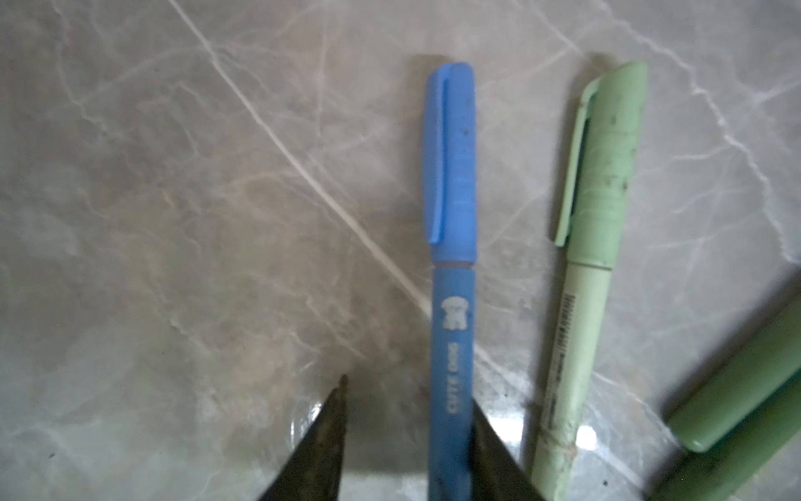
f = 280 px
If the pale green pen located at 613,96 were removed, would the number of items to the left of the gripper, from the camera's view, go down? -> no
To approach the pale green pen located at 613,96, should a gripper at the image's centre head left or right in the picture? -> right
